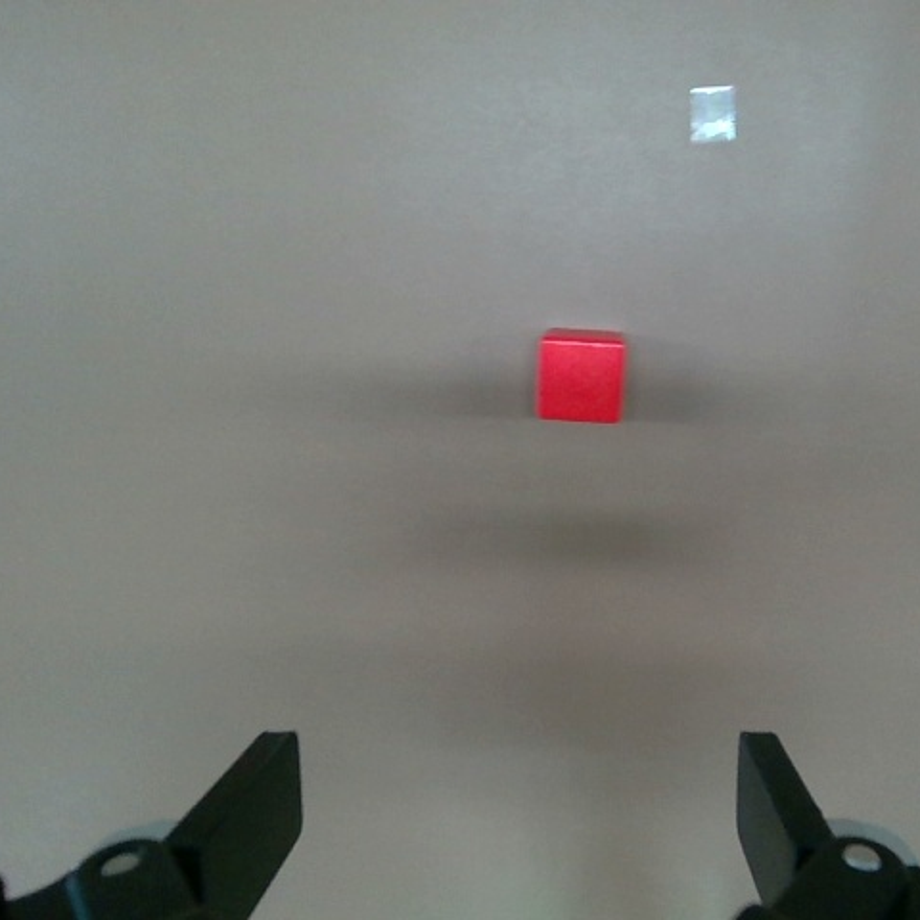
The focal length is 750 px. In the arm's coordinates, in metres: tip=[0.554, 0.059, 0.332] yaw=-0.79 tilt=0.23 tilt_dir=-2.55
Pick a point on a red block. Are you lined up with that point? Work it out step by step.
Red block: pixel (581, 374)
Spot straight below the gripper: (571, 421)
Gap right in the image ≈ 0.007 m
Gap up in the image ≈ 0.028 m
Image right, in the arm's axes = (cos(yaw), sin(yaw)) = (cos(-0.79), sin(-0.79)) = (0.704, -0.710)
Image up, in the arm's axes = (-sin(yaw), cos(yaw)) = (0.710, 0.704)
Move = gap right × image right + gap up × image up = 0.007 × (0.704, -0.710) + 0.028 × (0.710, 0.704) = (0.025, 0.015) m
Goal = tip + move = (0.554, 0.059) + (0.025, 0.015) = (0.579, 0.074) m
Distance to move = √(0.025² + 0.015²) = 0.029 m
Lined up (within 0.02 m)? 0.029 ≥ 0.02, so no
